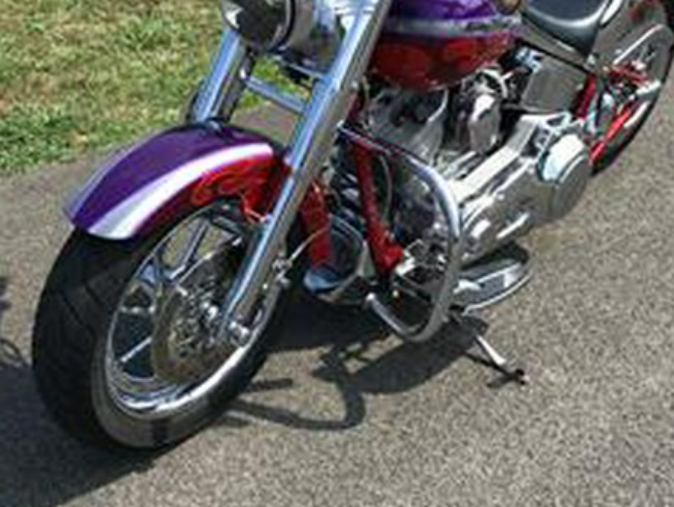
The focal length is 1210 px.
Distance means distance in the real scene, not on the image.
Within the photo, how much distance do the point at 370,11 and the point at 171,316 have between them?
933 mm

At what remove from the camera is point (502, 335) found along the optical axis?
3795mm

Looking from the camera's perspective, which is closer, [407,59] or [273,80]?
[407,59]

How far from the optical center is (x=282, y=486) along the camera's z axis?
10.4ft

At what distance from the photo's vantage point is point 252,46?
10.2 ft

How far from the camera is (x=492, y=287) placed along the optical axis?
12.0 feet

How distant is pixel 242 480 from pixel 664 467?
3.64 feet

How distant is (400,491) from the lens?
10.3 ft

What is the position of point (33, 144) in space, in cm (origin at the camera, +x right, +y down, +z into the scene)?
(-129, -47, 514)

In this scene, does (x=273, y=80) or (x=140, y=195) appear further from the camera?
(x=273, y=80)

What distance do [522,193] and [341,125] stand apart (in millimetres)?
773

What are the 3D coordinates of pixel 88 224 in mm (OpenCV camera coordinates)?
(-587, -70, 2867)

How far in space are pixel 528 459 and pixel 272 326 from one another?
2.60 feet

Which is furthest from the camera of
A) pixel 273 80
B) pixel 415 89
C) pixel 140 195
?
pixel 273 80

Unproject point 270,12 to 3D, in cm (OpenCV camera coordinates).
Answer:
(-16, -60, 297)

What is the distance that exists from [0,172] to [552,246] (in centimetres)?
223

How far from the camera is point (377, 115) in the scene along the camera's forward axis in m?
3.50

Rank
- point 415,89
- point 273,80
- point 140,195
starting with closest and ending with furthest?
point 140,195, point 415,89, point 273,80

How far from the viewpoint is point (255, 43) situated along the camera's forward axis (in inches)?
120

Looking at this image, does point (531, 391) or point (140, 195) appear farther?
point (531, 391)

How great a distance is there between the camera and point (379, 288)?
11.8 feet

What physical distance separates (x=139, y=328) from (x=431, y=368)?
0.93 m

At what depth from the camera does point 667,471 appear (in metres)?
3.19
